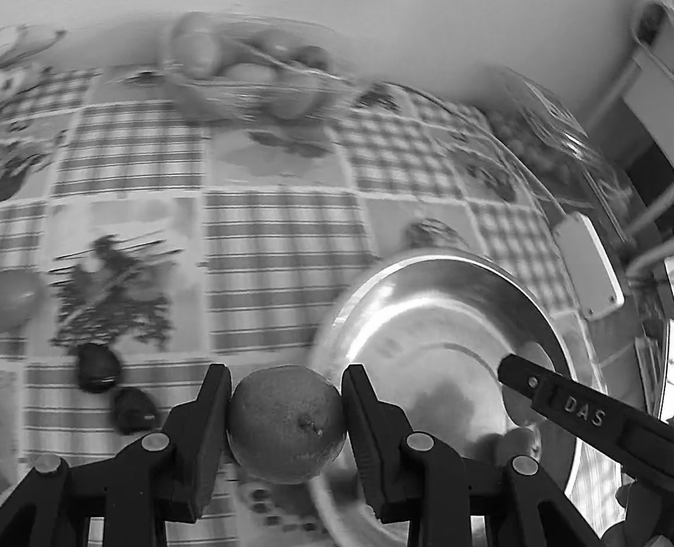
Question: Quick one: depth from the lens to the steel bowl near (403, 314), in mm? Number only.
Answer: 258

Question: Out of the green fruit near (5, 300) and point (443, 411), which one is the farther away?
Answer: point (443, 411)

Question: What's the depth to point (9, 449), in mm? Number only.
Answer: 126

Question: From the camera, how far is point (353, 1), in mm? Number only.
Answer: 327

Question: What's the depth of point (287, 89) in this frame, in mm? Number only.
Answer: 274

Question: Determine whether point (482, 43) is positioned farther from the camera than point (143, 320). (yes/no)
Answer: Yes.

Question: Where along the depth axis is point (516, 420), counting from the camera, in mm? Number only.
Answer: 196

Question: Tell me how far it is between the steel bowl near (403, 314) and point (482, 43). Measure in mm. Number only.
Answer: 402

